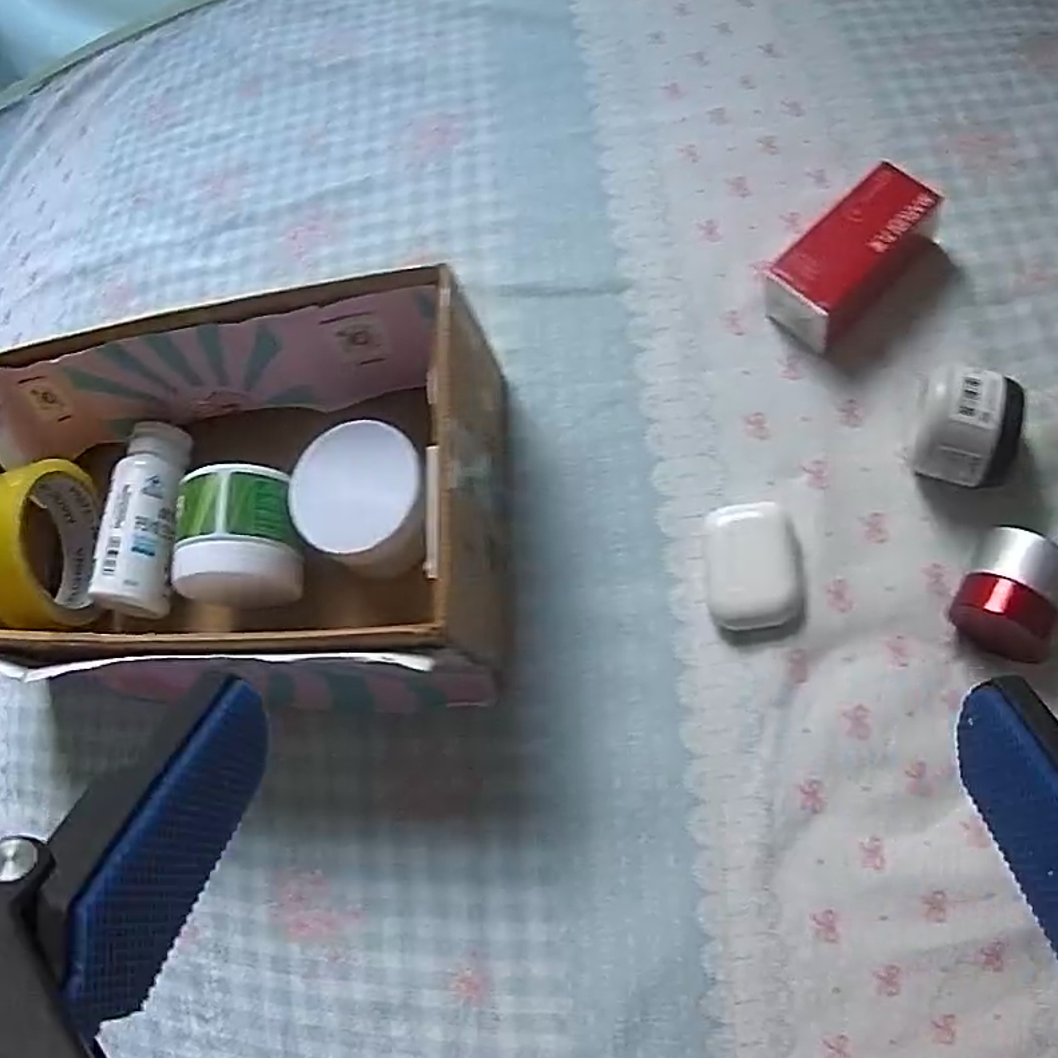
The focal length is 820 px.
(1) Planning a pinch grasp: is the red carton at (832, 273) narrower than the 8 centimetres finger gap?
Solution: yes
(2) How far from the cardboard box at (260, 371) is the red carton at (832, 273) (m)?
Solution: Somewhere around 0.304 metres.
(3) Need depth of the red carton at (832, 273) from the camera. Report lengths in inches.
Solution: Looks like 15.5 inches.
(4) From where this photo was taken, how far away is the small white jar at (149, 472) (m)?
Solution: I'd estimate 0.407 metres.
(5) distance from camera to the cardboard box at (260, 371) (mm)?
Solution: Somewhere near 414 millimetres.
